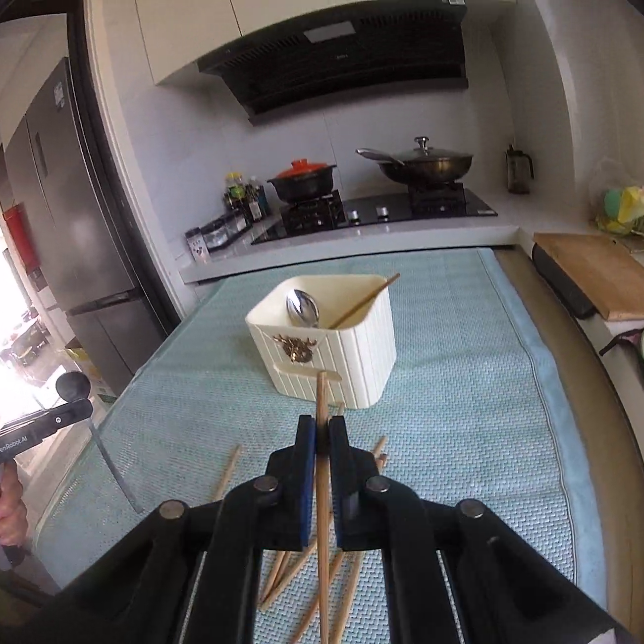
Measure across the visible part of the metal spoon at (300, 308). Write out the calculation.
Real size ≈ 4.5 cm
Edges: (287, 308), (317, 308)
Size in the image = 317 − 287 = 30 px
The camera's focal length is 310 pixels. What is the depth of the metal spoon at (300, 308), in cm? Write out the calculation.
Depth = focal length × real size / size in the image = 310 × 4.5 / 30 = 46.5 cm
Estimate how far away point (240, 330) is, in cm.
63.0
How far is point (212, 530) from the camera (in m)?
0.065
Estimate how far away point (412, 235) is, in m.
0.704
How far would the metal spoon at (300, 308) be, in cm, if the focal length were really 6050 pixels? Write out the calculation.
Depth = focal length × real size / size in the image = 6050 × 4.5 / 30 = 907.5 cm
